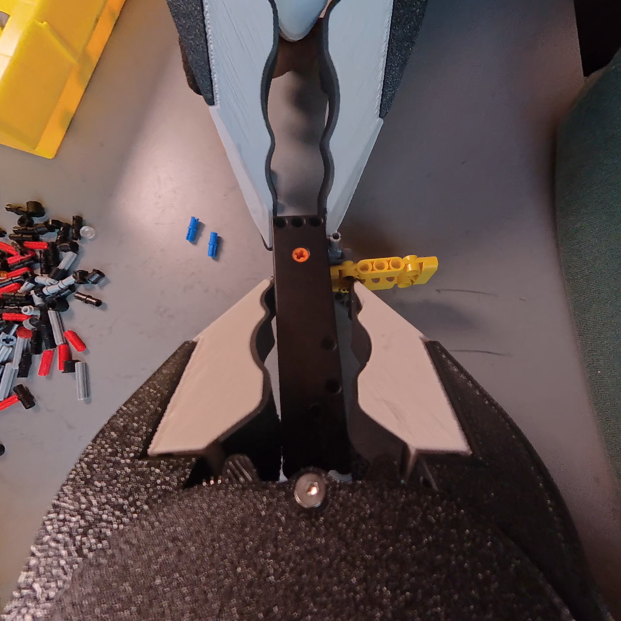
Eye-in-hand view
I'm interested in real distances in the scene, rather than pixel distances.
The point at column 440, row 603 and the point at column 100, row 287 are 225mm apart.
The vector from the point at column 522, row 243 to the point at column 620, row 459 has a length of 129mm.
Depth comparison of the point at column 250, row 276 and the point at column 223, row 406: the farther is the point at column 250, row 276.
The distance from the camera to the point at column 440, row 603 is 39mm.
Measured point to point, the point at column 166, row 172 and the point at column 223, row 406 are 189mm apart.
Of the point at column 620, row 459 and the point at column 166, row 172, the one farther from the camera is the point at column 166, row 172.
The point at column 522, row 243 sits 174mm from the camera.
